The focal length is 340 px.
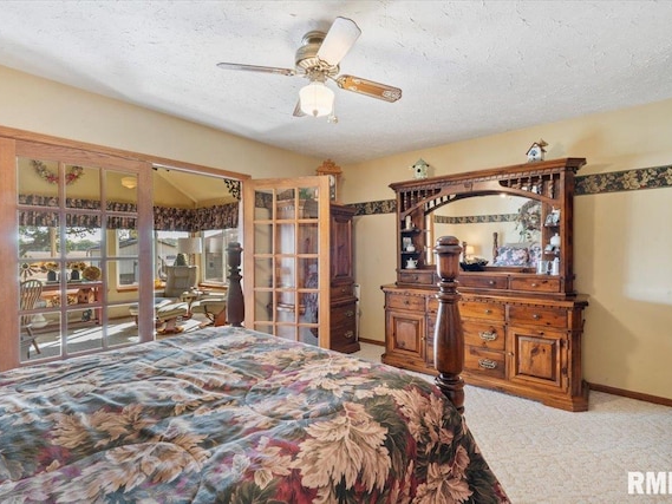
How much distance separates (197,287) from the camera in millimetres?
6613

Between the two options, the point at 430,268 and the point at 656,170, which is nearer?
the point at 656,170

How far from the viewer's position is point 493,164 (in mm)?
3478

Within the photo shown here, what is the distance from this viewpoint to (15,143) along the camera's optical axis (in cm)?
230

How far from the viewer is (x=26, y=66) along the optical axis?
2.24 m

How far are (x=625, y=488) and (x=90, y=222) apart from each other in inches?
149

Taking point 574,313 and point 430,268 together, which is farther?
point 430,268

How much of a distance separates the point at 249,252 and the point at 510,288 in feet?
8.46

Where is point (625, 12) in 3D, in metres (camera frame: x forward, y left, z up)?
(1.65, -1.45, 1.20)

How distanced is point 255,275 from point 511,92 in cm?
288

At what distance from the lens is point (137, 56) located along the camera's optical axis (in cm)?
209

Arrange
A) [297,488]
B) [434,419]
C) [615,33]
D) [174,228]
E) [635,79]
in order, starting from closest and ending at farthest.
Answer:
1. [297,488]
2. [434,419]
3. [615,33]
4. [635,79]
5. [174,228]

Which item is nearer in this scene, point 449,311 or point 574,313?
point 449,311

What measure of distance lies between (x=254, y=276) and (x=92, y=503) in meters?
3.04

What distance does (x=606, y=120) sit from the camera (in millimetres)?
2837

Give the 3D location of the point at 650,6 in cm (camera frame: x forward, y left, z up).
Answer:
(160, -154, 120)

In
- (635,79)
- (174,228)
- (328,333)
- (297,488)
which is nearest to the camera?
(297,488)

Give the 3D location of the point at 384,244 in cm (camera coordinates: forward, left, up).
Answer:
(436, -63, 9)

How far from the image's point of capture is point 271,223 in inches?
141

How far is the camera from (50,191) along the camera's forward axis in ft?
8.05

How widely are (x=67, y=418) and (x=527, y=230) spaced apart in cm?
344

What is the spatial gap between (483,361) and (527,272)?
0.92 m

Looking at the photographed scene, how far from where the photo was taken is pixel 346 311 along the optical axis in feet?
13.6
